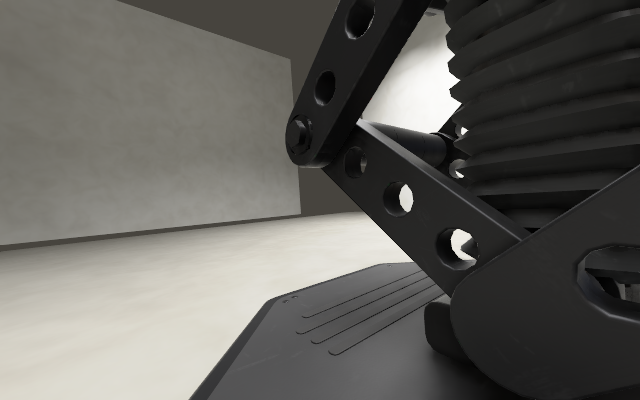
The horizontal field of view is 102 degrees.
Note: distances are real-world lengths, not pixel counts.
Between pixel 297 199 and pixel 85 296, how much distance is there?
6895 mm

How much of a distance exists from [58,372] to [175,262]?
1288 mm

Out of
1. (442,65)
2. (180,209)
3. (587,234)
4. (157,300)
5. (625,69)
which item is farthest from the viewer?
(180,209)

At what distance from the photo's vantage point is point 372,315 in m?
0.25

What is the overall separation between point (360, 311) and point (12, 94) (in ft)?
23.03

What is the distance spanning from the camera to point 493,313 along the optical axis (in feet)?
0.37

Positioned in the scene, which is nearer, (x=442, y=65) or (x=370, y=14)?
(x=370, y=14)

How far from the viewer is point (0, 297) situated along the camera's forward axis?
1.27 m

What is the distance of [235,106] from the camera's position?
6959 millimetres

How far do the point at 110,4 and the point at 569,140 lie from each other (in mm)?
7926

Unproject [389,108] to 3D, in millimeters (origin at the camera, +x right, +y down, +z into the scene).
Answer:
(1376, -1811, 5206)

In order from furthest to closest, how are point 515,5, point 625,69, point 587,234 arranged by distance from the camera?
point 515,5, point 625,69, point 587,234

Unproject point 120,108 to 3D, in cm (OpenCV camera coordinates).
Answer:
(-410.2, -188.1, 540.7)

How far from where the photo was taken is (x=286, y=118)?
313.07 inches

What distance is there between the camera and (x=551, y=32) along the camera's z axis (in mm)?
145

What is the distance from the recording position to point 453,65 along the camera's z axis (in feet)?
0.62

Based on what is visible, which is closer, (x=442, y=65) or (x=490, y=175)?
(x=490, y=175)

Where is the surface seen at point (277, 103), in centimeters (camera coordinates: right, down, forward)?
(-125.7, -285.4, 777.7)

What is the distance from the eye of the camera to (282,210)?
7.71 meters

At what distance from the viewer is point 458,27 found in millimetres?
178

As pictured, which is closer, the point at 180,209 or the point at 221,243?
the point at 221,243

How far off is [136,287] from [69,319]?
0.35 metres

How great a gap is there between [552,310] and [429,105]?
5115 millimetres
